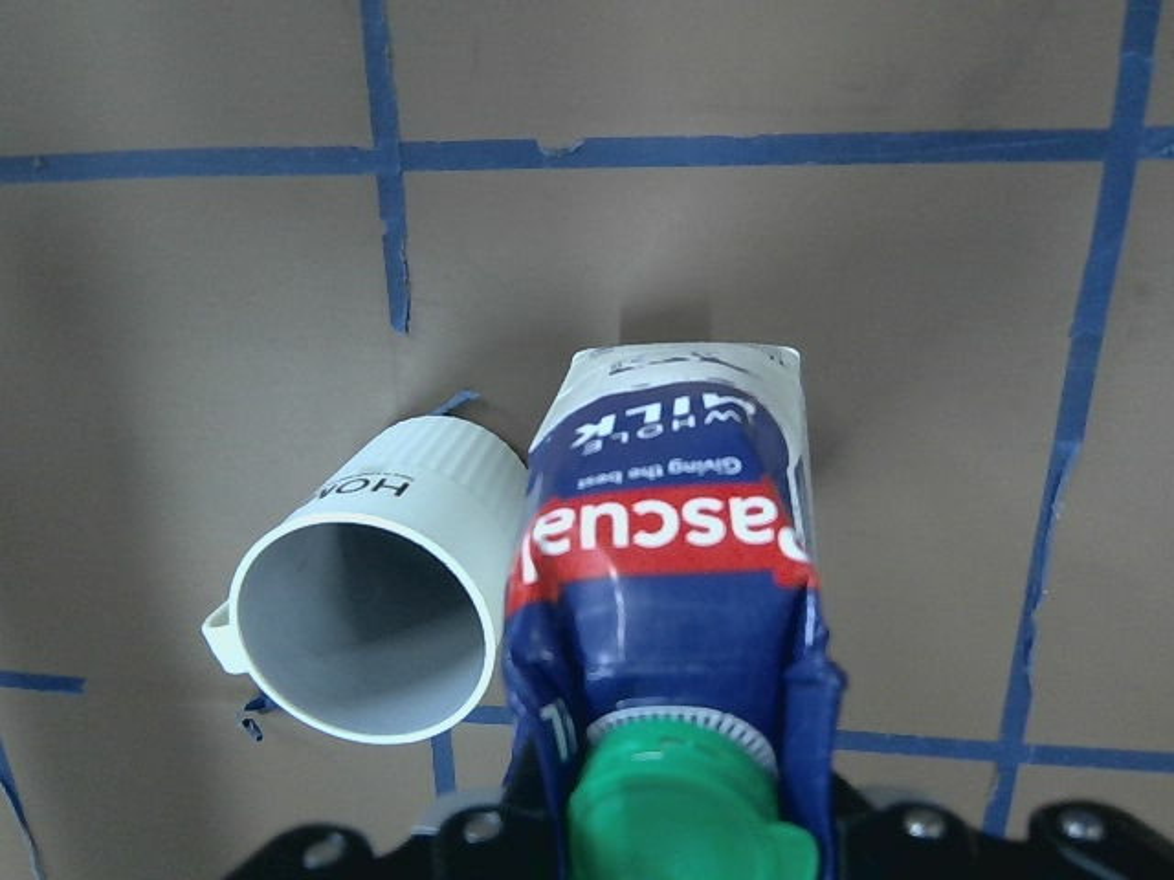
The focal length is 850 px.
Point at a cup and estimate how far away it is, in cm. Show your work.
Pixel: (360, 615)
Edge pixels: (300, 720), (491, 433)
Apparent size = √((491 − 300)² + (720 − 433)²) = 345 px
Real size ≈ 12.0 cm
Depth = focal length × real size ÷ apparent size = 850 × 12.0 ÷ 345 = 29.6 cm
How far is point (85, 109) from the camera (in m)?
0.31
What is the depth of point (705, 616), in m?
0.12
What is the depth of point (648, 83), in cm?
28.4
